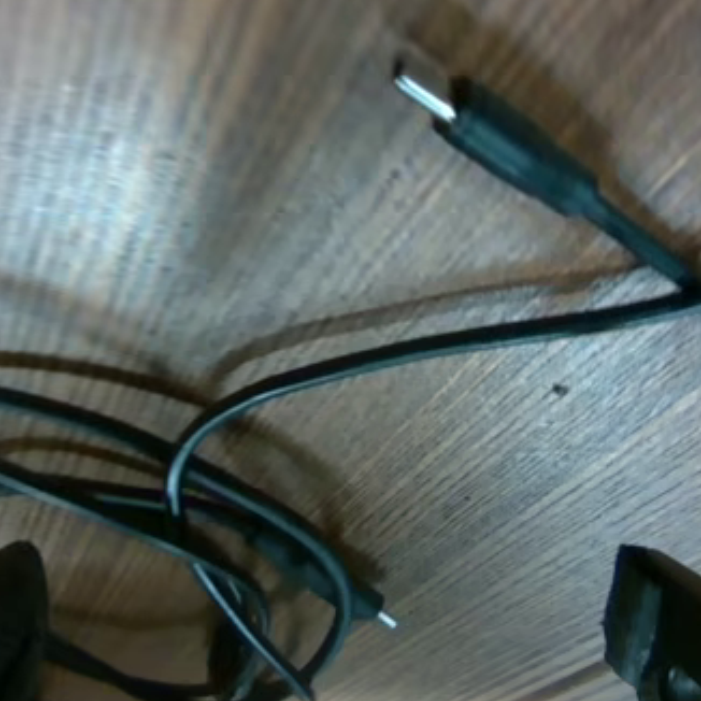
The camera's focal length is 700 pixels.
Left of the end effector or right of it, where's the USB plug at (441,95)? right
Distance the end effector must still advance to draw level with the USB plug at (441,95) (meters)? 0.013 meters
